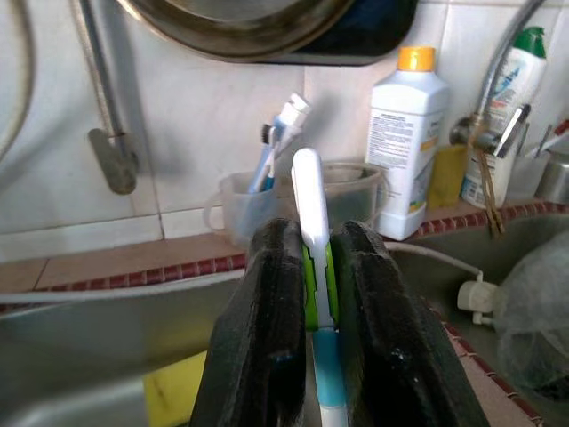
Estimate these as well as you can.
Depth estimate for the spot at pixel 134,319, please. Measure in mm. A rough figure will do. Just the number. 400
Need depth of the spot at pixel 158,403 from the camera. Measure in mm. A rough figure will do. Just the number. 401
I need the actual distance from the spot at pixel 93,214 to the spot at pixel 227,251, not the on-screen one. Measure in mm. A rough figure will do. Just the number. 165
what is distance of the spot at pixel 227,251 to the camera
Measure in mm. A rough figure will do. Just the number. 440
